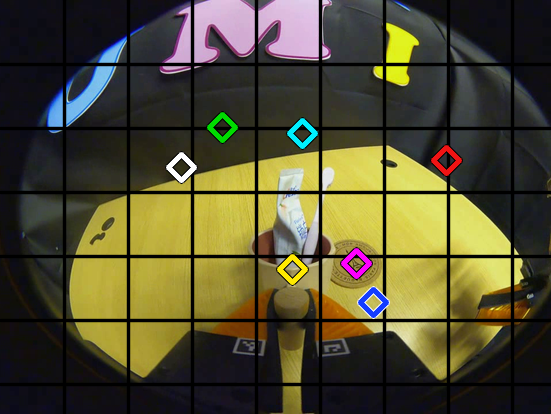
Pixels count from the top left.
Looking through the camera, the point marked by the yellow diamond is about 121 mm away.
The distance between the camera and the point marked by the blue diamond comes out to 186 mm.
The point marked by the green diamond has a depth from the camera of 389 mm.
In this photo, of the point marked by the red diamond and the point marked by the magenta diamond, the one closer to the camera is the point marked by the magenta diamond.
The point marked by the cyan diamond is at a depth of 457 mm.
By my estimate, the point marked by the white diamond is 450 mm from the camera.
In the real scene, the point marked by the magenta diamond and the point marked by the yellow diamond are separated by 162 mm, point to point.
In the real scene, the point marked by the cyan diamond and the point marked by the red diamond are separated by 632 mm, point to point.
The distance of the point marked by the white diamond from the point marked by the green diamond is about 170 mm.
